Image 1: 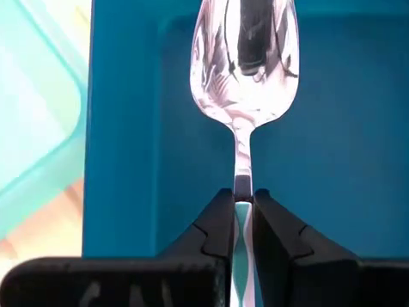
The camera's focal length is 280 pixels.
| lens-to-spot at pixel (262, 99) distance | 0.105m. |
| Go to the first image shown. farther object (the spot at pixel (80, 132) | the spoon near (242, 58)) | The spot at pixel (80, 132). |
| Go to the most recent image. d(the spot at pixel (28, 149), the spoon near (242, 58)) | 0.153m. |
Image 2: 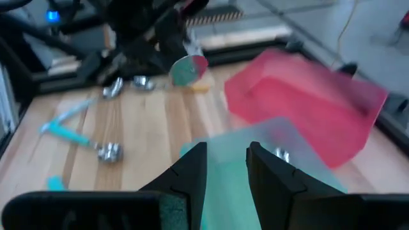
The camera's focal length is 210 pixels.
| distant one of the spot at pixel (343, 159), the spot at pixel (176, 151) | The spot at pixel (176, 151). |
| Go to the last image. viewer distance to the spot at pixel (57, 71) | 0.562m. |
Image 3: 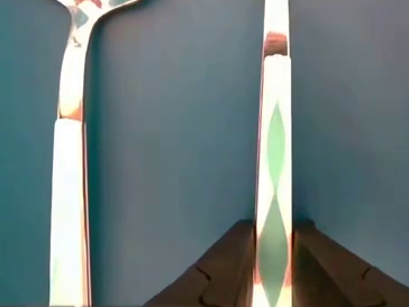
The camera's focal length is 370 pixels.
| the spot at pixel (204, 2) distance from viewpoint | 0.099m. |
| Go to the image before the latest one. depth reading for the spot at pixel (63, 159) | 0.388m. |
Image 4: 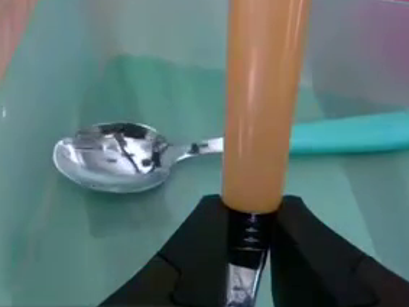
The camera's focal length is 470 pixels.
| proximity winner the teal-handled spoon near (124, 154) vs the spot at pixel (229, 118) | The spot at pixel (229, 118). |
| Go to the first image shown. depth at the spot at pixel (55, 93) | 0.182m. |
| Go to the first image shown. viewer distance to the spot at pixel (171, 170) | 0.170m. |
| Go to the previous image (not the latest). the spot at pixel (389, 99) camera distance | 0.098m. |
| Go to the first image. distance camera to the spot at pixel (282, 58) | 0.104m. |
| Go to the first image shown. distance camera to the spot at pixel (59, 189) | 0.179m. |
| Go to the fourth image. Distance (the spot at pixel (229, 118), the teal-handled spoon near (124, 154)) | 0.136m. |
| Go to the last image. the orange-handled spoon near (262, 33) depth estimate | 0.084m. |
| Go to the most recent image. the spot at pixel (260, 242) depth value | 0.105m. |
